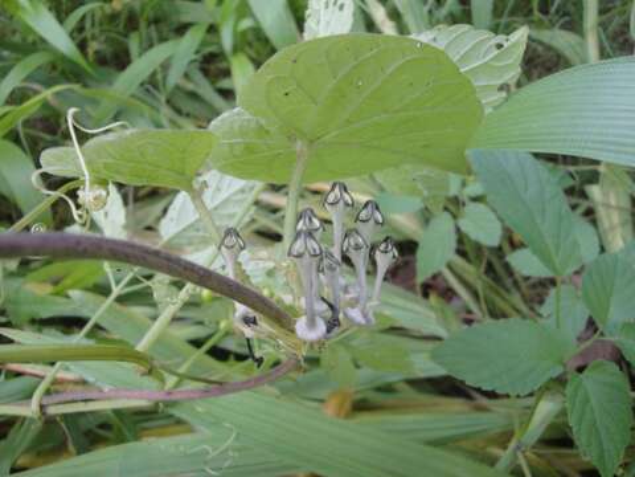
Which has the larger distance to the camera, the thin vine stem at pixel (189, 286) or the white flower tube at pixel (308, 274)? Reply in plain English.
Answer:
Ranking the thin vine stem at pixel (189, 286) and the white flower tube at pixel (308, 274) by depth, the farther comes out as the thin vine stem.
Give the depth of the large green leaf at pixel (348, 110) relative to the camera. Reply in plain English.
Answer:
The z-distance from the camera to the large green leaf at pixel (348, 110) is 10.1 inches.
